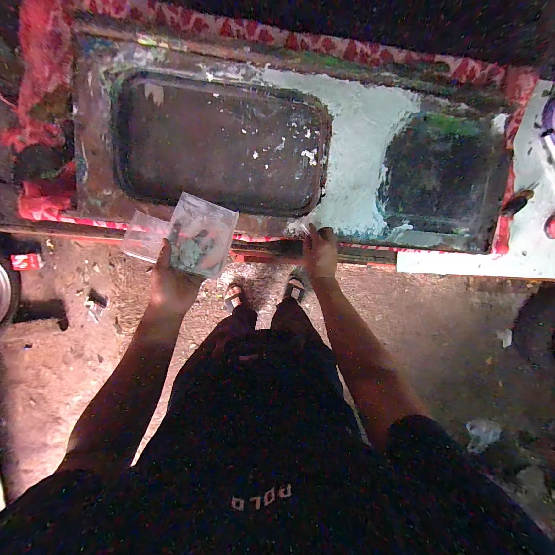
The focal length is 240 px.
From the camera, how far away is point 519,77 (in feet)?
2.003

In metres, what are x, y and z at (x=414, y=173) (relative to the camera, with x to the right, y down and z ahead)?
(0.333, -0.252, 0.592)

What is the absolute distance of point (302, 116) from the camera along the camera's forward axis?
0.551m

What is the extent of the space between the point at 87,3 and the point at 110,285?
105.5 cm

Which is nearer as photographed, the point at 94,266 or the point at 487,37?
the point at 487,37

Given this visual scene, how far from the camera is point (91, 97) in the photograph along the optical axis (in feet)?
1.618

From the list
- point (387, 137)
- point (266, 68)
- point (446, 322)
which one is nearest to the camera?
point (266, 68)

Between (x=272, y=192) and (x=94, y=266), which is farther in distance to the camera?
(x=94, y=266)

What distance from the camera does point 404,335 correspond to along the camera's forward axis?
1.442 metres

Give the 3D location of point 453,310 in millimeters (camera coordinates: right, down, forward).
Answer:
(1044, 199, 1447)

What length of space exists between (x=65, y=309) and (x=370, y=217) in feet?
5.060

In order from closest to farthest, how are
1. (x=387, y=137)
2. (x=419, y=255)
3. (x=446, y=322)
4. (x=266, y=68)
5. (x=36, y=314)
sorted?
(x=266, y=68) < (x=387, y=137) < (x=419, y=255) < (x=36, y=314) < (x=446, y=322)

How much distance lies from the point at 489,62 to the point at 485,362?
1.616 metres

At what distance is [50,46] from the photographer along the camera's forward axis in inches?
19.84

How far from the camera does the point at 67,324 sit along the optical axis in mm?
1315

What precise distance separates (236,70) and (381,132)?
0.344 m

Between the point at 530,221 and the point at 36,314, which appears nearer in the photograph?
the point at 530,221

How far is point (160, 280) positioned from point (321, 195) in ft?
1.309

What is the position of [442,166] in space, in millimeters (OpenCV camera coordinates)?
(399, -270, 590)

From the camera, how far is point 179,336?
1.285 metres

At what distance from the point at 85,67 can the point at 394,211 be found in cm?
72.8

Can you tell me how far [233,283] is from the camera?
4.169 ft

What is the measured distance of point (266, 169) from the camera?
22.31 inches
